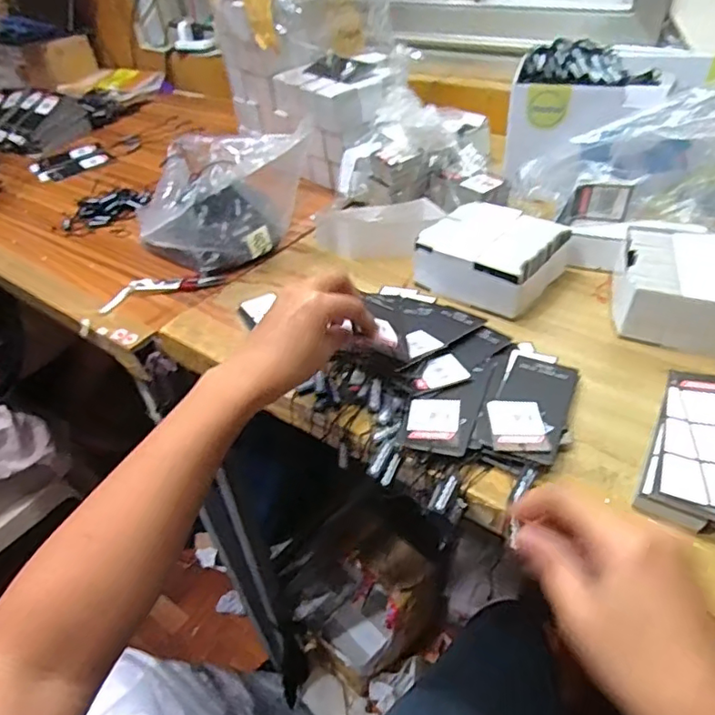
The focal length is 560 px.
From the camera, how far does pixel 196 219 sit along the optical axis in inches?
23.95

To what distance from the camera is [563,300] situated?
0.53 meters

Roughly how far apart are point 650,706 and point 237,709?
89.9cm

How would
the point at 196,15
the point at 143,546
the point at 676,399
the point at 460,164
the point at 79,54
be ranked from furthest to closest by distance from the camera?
the point at 79,54, the point at 196,15, the point at 460,164, the point at 676,399, the point at 143,546

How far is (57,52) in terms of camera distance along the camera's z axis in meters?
1.28

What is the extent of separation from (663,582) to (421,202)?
48.4 centimetres

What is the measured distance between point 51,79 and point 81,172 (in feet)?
1.89

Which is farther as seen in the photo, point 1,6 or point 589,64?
point 1,6

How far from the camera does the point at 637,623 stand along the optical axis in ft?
0.70

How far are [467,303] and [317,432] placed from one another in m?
0.20

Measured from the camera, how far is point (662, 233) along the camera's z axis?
0.52 m

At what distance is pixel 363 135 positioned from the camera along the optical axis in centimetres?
69.9

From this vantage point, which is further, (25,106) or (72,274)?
(25,106)

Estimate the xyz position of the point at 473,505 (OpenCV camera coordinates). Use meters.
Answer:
(0.078, 0.099, 0.373)

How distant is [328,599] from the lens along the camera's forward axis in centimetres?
113.7

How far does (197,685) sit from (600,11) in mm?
1175

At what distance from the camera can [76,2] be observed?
124.2cm

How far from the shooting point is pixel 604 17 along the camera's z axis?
0.76 meters

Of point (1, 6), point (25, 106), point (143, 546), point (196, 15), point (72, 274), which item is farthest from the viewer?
point (1, 6)

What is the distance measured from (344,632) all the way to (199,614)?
38.7cm

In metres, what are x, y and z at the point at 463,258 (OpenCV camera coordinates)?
(0.096, -0.090, 0.507)

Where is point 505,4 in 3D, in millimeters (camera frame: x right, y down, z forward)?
(220, -526, 830)
